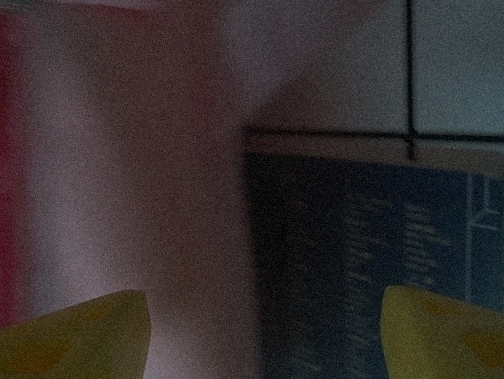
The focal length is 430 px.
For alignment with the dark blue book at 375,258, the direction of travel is right.
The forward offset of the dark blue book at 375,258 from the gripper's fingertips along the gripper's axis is 7.3 cm.
